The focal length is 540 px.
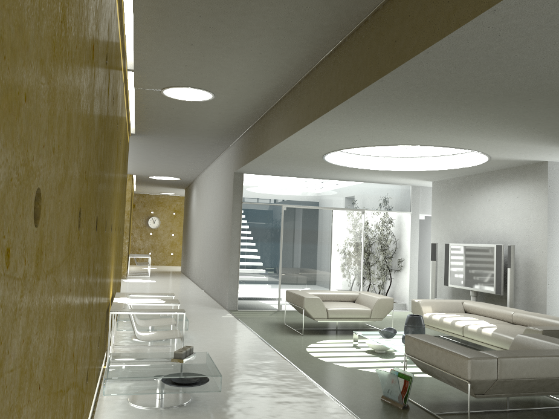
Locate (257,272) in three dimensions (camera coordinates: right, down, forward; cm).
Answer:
(-44, 126, 1063)

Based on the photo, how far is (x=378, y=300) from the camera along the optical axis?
8.30m

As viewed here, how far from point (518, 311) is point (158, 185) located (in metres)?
15.8

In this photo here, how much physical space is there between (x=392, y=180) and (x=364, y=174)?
1.04m

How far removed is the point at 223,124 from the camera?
9035 millimetres

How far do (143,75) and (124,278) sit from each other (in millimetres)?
11491

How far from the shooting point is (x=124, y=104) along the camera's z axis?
6.59 metres

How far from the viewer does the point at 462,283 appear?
923 centimetres

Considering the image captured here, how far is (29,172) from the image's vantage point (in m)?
1.18

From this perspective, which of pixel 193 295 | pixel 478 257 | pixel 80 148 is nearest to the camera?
pixel 80 148

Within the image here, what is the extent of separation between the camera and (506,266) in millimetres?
8508

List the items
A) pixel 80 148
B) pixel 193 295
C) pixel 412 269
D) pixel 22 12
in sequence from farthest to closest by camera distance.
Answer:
pixel 193 295, pixel 412 269, pixel 80 148, pixel 22 12

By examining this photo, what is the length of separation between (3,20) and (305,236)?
1007 cm

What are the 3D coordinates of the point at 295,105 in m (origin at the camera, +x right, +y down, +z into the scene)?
(0.19, -1.27, 6.57)

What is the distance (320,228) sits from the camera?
11.0 m

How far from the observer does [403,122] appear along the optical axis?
570cm

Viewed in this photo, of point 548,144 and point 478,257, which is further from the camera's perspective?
point 478,257

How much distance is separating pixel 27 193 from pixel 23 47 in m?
0.31

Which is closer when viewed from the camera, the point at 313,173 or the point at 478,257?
the point at 478,257

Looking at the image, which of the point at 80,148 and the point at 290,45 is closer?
the point at 80,148

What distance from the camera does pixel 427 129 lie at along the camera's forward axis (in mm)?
5973

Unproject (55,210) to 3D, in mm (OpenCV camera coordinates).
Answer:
(-660, 2, 1578)

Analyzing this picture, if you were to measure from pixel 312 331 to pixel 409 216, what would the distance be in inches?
170
